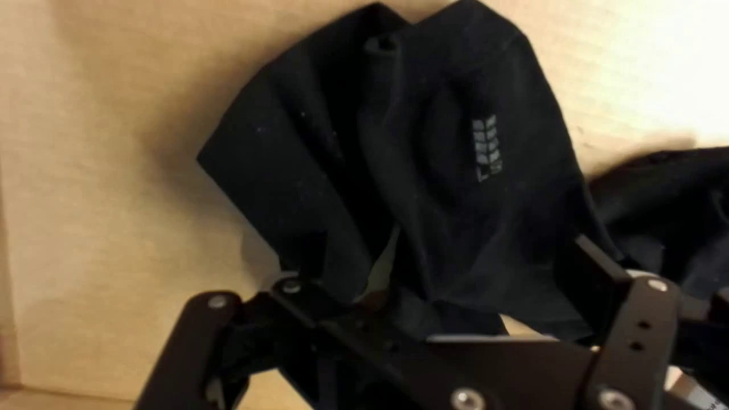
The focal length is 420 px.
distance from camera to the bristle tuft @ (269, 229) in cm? not in this picture
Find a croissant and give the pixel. croissant not visible
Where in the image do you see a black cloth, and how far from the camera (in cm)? (455, 171), 15.6 cm
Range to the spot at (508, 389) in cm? 8.1 cm
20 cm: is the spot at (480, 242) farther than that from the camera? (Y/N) N
